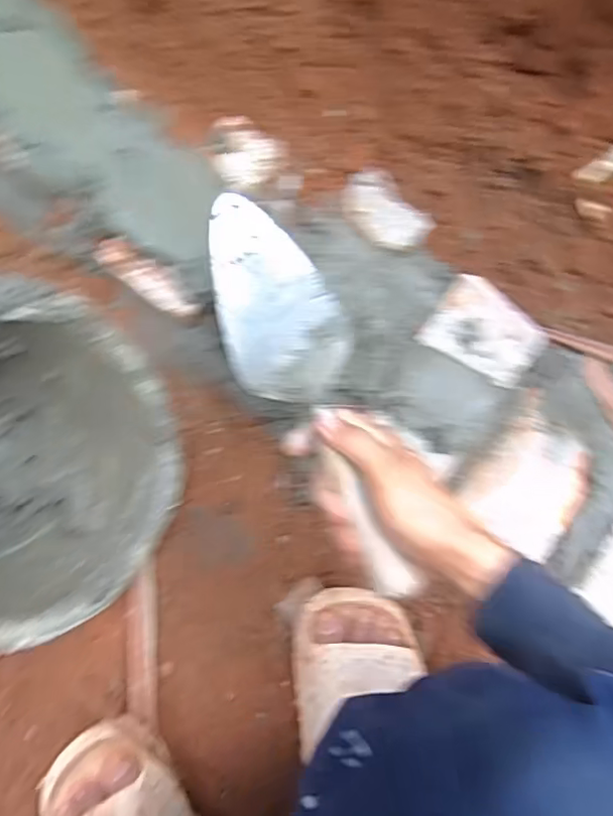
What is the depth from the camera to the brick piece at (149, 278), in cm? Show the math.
Opposite edges: (97, 242), (201, 312)
Real size across the view ≈ 12.1 cm
Size in the image = √((201 − 97)² + (312 − 242)²) = 125 px
Focal length ≈ 590 px
Depth = focal length × real size ÷ size in the image = 590 × 12.1 ÷ 125 = 57.1 cm
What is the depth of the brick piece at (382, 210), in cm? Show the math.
Opposite edges: (349, 176), (418, 245)
Real size across the view ≈ 10.4 cm
Size in the image = √((418 − 349)² + (245 − 176)²) = 98 px
Depth = focal length × real size ÷ size in the image = 590 × 10.4 ÷ 98 = 62.6 cm
